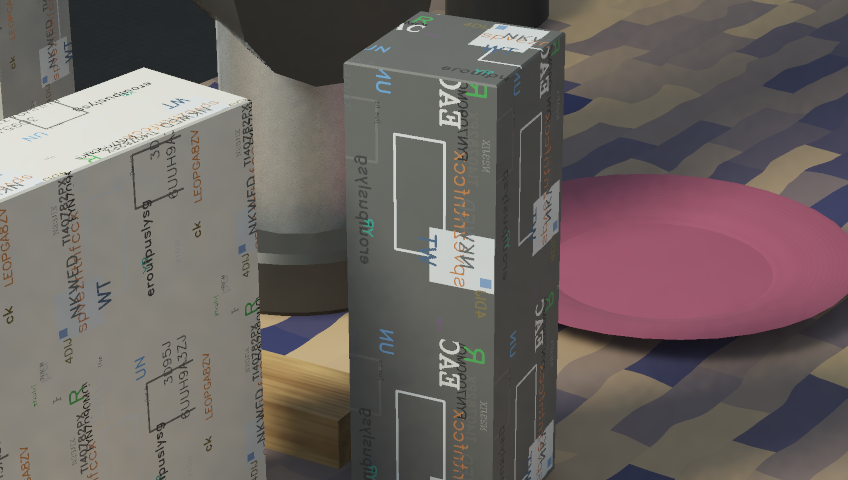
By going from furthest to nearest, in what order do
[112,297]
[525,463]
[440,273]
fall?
[525,463] → [440,273] → [112,297]

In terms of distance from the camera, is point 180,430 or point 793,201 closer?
point 180,430

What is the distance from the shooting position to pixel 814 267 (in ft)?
3.721

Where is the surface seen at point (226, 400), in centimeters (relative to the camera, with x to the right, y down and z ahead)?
(-8.1, 6.6, 88.4)

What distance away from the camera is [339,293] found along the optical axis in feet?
3.619

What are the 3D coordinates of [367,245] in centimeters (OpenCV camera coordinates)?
(-2.3, 0.2, 87.7)

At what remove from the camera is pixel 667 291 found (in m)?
1.125

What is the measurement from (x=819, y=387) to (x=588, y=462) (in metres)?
0.136

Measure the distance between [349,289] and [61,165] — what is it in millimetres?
153

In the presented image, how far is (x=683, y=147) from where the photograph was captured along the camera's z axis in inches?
51.92

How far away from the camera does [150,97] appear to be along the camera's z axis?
849mm

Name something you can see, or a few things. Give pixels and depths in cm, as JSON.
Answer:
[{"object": "box", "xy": [454, 249], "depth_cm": 86.0}]

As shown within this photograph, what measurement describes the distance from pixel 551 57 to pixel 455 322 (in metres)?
0.114

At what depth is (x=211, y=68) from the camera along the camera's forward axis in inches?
134.01

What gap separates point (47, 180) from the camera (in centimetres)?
77.2

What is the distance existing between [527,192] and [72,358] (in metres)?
0.197

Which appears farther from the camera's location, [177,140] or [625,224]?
[625,224]

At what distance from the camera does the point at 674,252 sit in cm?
116.9
